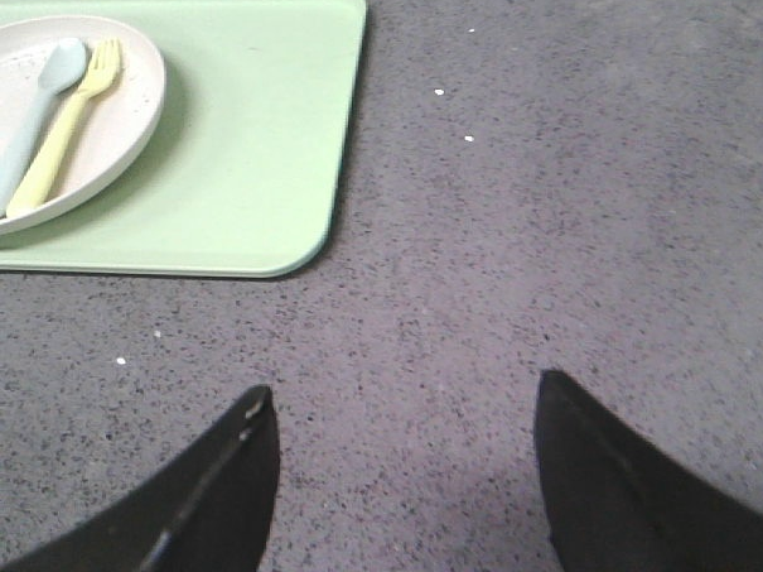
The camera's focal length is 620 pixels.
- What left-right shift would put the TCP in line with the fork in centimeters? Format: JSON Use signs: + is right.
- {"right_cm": -22.3}
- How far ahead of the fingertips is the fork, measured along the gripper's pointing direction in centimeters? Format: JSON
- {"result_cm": 26.1}
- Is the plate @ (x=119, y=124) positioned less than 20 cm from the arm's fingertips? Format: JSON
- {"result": false}
